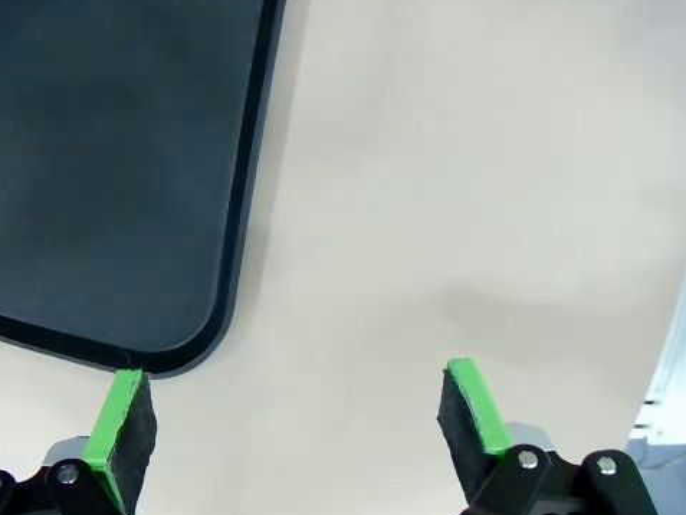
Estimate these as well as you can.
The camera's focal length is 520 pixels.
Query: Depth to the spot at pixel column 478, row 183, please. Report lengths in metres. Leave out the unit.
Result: 0.304
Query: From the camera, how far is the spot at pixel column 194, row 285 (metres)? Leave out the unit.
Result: 0.306
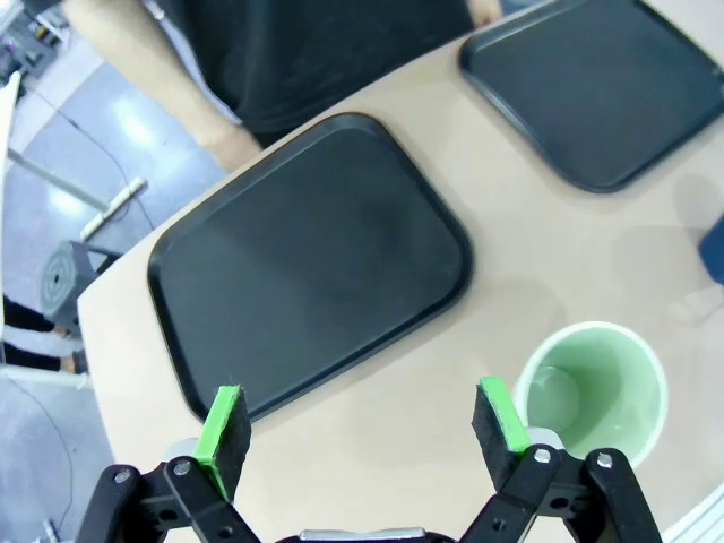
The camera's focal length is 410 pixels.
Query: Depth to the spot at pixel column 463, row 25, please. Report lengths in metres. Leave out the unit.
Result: 0.472
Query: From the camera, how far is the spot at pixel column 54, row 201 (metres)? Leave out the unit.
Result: 2.035
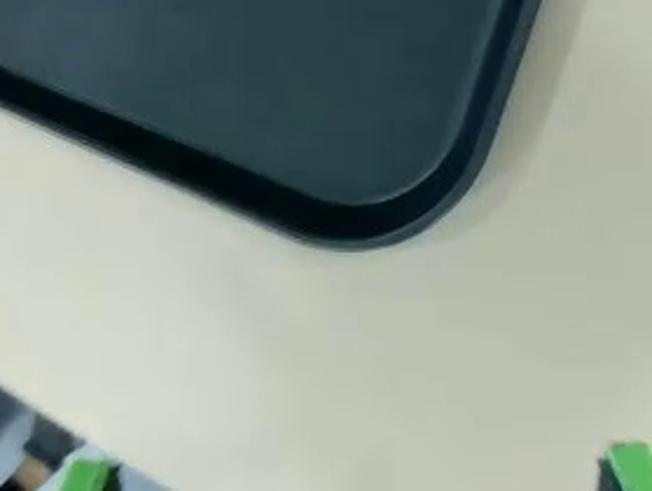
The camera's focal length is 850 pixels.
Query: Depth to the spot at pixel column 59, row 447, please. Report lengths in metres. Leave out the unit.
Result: 1.697
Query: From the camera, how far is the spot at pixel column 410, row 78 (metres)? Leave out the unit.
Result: 0.283
